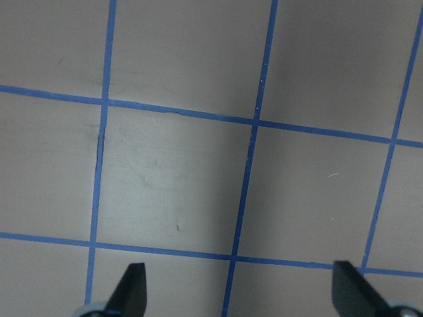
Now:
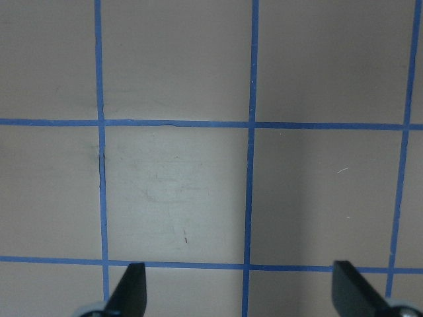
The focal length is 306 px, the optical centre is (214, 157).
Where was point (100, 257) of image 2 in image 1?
[88, 239]
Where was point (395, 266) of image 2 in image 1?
[367, 266]
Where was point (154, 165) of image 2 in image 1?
[155, 151]
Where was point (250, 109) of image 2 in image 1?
[256, 108]
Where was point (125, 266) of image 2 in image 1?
[112, 249]
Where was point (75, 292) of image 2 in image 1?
[57, 272]
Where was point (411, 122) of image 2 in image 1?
[398, 137]
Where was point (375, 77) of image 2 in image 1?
[373, 92]
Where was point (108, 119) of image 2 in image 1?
[112, 99]
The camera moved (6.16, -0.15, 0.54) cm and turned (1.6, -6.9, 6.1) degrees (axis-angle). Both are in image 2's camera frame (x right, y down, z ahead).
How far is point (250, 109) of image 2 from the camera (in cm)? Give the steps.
Match in image 1: (256, 108)
Lens distortion: small
Without the rotation = (256, 108) rotated by (-1.6, 6.9, -6.1) degrees = (289, 109)
Parallax in x = 289 - 250 = 39 px
Pixels from centre = 289 - 214 = 75 px
Depth = (focal length * move right - pixels from centre * move ahead) / parallax = (306 * 6.16 - 75 * 0.54) / 39 = (1884.96 - 40.5) / 39 = 1844.46 / 39 = 47.3 cm
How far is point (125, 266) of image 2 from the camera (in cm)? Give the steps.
Match in image 1: (112, 249)
Lens distortion: small
Without the rotation = (112, 249) rotated by (-1.6, 6.9, -6.1) degrees = (161, 264)
Parallax in x = 161 - 125 = 36 px
Pixels from centre = 161 - 214 = -53 px
Depth = (focal length * move right - pixels from centre * move ahead) / parallax = (306 * 6.16 - (-53) * 0.54) / 36 = (1884.96 - (-28.62)) / 36 = 1913.58 / 36 = 53.2 cm
